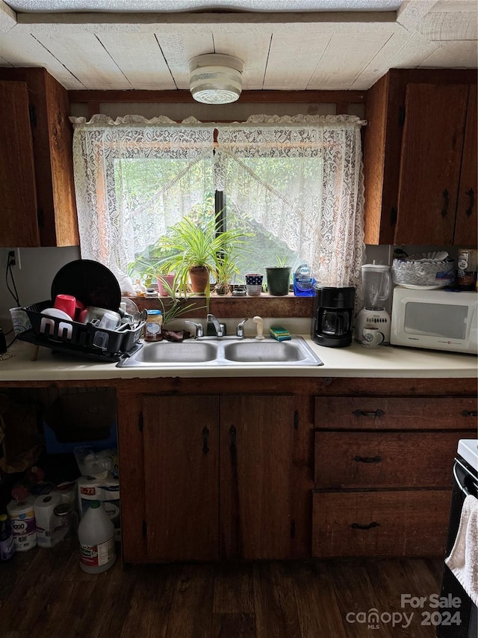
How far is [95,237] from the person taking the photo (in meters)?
2.25

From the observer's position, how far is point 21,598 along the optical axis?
1.70 metres

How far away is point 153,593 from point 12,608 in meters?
0.53

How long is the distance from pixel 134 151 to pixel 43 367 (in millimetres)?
1147

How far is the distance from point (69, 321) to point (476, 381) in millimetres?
1681

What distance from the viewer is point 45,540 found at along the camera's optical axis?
1968 mm

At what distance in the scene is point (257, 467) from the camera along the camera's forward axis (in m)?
1.80

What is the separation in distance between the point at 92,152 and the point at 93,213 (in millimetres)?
295

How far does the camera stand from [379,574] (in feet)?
5.98

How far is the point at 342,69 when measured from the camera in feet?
6.24

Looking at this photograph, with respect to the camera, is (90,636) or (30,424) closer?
(90,636)

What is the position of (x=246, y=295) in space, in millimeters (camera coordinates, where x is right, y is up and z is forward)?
(42, 123, 2307)

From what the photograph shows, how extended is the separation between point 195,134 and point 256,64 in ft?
1.53

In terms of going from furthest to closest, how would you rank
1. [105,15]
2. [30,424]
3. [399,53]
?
[30,424] > [399,53] > [105,15]

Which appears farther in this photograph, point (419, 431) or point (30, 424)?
point (30, 424)

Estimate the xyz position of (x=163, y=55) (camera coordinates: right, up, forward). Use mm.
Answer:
(-305, 1058, 1745)

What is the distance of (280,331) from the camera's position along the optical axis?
88.3 inches

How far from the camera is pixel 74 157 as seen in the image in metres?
2.17

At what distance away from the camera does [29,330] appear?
5.98ft

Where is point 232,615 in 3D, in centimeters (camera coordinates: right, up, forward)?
(-2, -111, 162)

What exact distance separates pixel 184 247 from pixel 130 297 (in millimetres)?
387

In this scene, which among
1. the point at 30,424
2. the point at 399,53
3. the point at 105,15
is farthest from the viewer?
the point at 30,424

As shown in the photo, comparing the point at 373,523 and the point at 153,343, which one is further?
the point at 153,343
